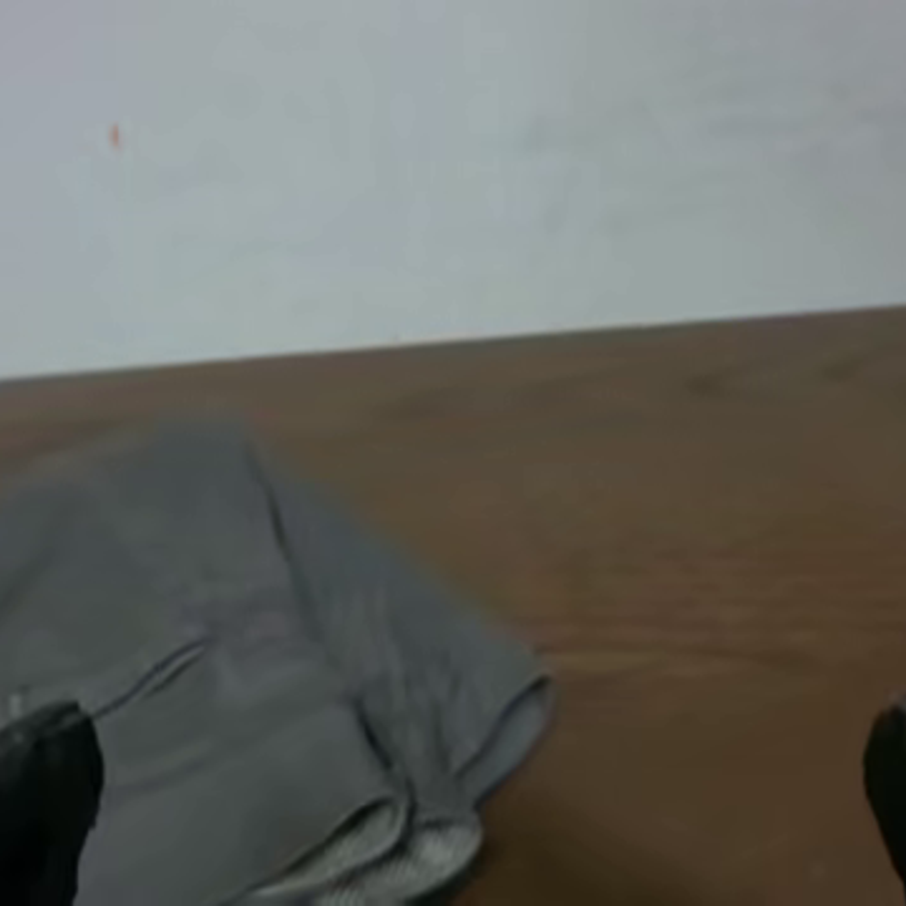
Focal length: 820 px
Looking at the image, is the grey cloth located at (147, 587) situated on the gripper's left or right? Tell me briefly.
I'd say left.
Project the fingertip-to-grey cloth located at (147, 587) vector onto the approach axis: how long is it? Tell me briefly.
It's 16.9 centimeters.
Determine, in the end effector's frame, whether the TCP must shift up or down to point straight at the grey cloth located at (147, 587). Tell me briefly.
You'd move down.
